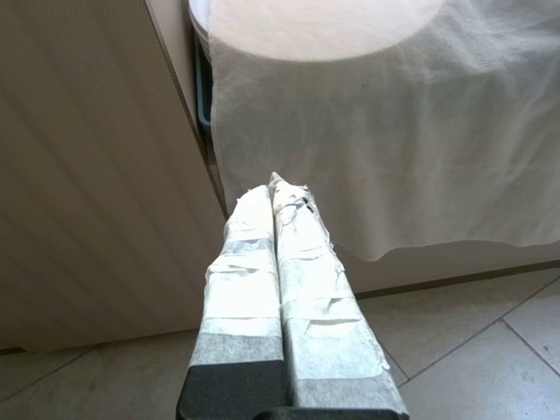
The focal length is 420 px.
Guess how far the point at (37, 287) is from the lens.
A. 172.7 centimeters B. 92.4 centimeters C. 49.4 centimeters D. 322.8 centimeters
C. 49.4 centimeters

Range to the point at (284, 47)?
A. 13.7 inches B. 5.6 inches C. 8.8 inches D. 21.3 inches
A. 13.7 inches

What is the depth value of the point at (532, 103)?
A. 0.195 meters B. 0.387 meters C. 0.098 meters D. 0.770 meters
B. 0.387 meters

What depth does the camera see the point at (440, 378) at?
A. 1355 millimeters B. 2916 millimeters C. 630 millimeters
C. 630 millimeters

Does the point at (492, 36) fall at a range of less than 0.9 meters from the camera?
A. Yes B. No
A. Yes

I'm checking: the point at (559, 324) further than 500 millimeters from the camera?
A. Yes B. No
A. Yes

